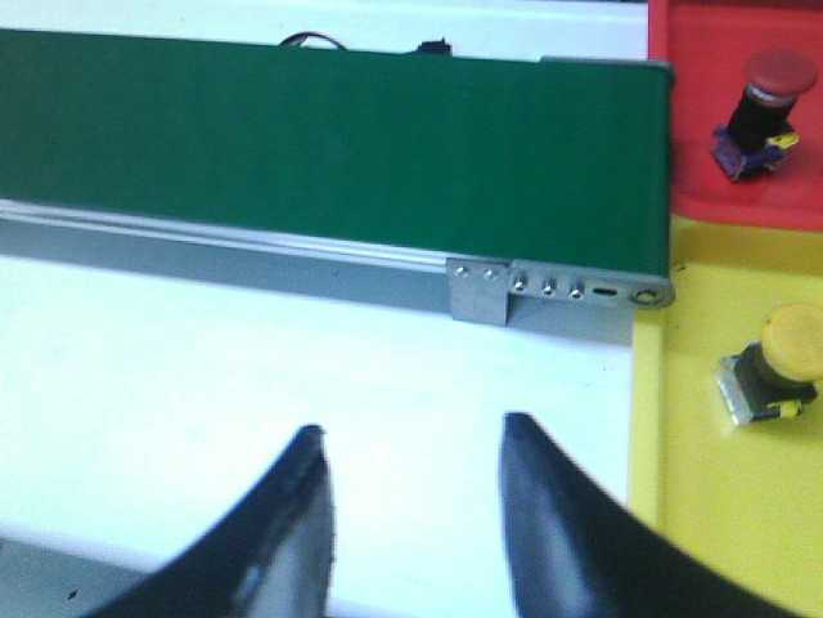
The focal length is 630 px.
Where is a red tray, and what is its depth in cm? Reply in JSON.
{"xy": [707, 39], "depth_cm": 48.5}
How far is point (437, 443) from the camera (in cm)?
35.0
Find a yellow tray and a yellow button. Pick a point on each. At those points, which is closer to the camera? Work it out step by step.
Yellow tray: pixel (729, 492), depth ≈ 32.3 cm
Yellow button: pixel (792, 331), depth ≈ 28.4 cm
Comparison: 28.4 < 32.3
Closer to the camera: yellow button
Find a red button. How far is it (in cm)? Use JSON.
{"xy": [778, 71], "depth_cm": 35.8}
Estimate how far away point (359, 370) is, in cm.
37.8
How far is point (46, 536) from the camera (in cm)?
34.6
